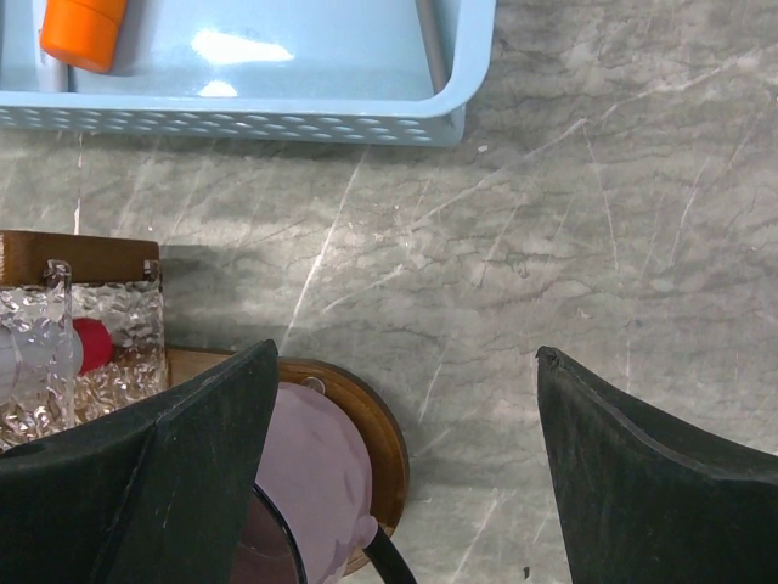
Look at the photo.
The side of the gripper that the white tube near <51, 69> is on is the left.
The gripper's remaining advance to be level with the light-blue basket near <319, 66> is 16 centimetres.
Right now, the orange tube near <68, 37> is 23 centimetres from the gripper tips.
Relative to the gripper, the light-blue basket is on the left.
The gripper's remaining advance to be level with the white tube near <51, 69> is 17 centimetres.
